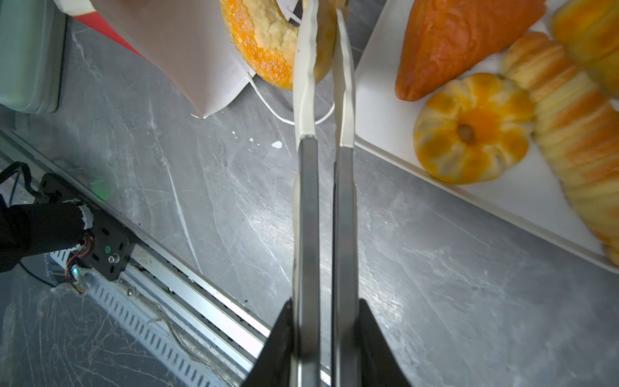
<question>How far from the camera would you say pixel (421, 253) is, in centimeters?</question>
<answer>23.0 cm</answer>
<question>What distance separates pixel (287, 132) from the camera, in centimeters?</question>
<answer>26.4 cm</answer>
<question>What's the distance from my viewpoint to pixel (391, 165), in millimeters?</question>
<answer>237 mm</answer>
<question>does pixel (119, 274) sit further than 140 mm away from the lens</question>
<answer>Yes</answer>
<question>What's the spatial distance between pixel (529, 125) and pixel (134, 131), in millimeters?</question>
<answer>466 mm</answer>
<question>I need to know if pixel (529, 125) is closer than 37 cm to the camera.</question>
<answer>Yes</answer>
